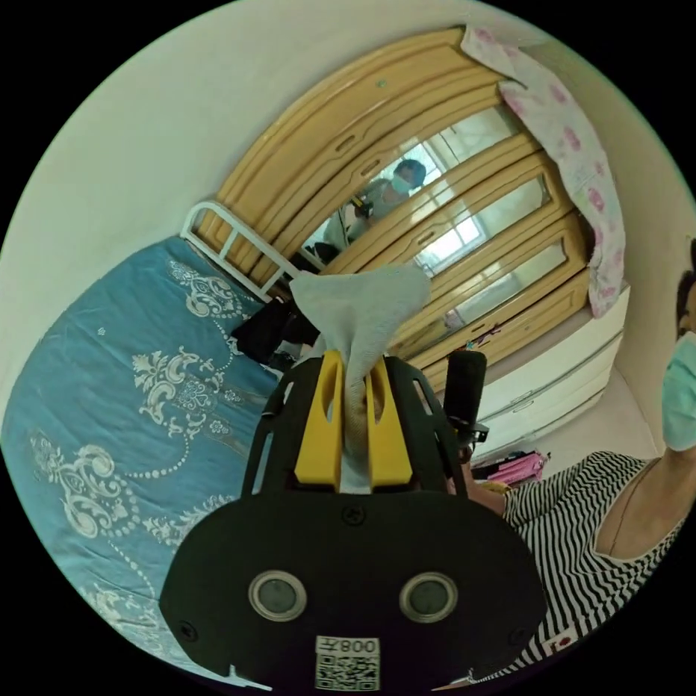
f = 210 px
Judging by depth only, is the spot at 218,371 nearer to the viewer than the spot at 261,371? (yes/no)

Yes

Judging by depth only, is the spot at 501,286 nearer to the viewer than the spot at 209,484? (yes/no)

No

Judging by depth only, is the spot at 393,256 nearer to the viewer than the spot at 189,417? (yes/no)

No

